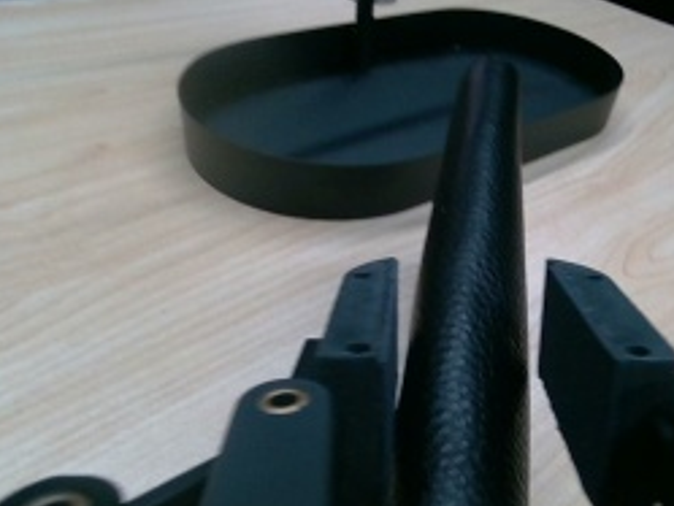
At what distance from the camera does the surface at column 577, row 496 appear? Tell me briefly.
Estimated at 17.2 cm.
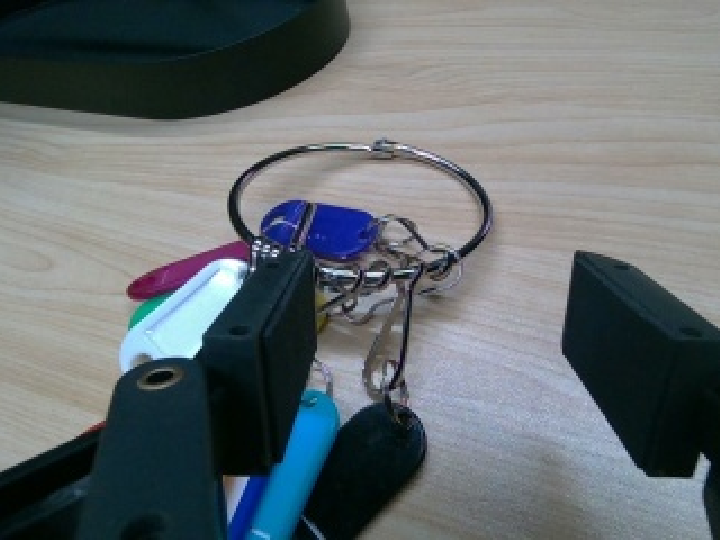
At what distance from the camera does the surface at column 46, row 255 appear? Tell me briefly.
Estimated at 20.0 cm.
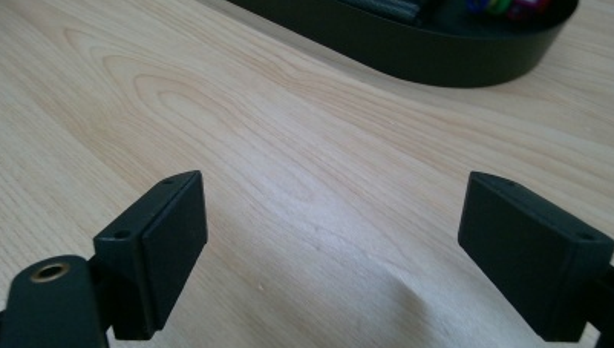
At what distance from the camera does the surface at column 244, row 299 appear? Tell me briefly.
Estimated at 11.2 cm.
